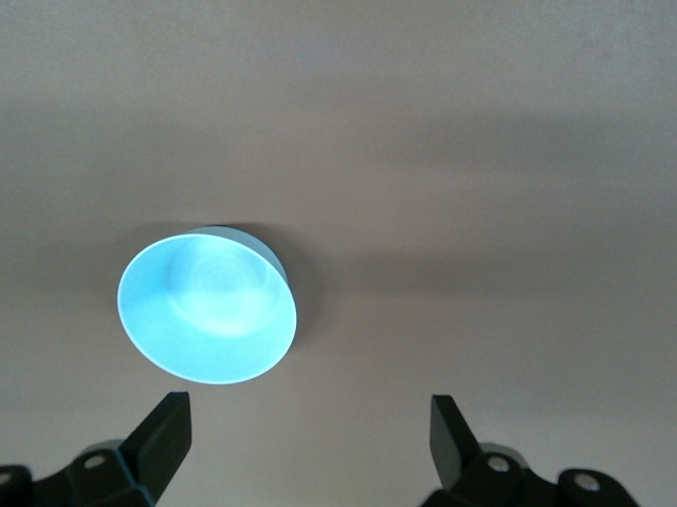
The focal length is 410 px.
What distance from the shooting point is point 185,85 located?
10.10 inches

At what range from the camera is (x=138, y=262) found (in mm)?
259

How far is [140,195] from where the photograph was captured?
28.5cm

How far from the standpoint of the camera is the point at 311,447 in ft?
1.266

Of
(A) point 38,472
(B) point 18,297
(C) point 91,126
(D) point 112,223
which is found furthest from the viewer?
(A) point 38,472

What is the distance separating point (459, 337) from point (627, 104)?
20.2 cm

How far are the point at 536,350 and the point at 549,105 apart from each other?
197mm

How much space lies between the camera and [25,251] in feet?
0.988

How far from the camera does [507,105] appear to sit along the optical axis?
0.863 ft

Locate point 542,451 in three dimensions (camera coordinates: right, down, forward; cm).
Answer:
(19.4, 19.0, 39.1)

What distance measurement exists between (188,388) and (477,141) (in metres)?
0.308

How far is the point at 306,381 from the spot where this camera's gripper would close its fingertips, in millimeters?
198

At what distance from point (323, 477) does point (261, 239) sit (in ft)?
0.846

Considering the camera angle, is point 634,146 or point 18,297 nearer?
point 634,146

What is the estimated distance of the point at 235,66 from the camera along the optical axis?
0.252m

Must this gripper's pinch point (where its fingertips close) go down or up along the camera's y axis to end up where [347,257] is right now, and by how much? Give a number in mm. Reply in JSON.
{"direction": "up", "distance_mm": 58}

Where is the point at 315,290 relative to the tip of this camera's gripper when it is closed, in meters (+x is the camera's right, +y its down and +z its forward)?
(-0.009, -0.032, 0.154)

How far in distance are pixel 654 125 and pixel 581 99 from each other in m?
0.055

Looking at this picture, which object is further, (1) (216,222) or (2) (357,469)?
(2) (357,469)

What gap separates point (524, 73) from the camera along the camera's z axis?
0.255 m

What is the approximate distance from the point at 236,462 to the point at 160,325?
178mm

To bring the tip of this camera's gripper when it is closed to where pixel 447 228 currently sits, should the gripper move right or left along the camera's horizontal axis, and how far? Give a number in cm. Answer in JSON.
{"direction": "right", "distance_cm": 8.8}

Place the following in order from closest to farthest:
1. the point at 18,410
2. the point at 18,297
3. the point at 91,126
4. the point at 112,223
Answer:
the point at 91,126 < the point at 112,223 < the point at 18,297 < the point at 18,410

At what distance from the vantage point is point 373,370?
349mm

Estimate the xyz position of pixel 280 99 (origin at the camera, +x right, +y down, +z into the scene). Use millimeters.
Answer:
(-39, -99, 261)

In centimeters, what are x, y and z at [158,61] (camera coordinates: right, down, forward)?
(-11.3, -12.0, 25.1)

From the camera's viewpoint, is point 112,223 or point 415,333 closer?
point 112,223
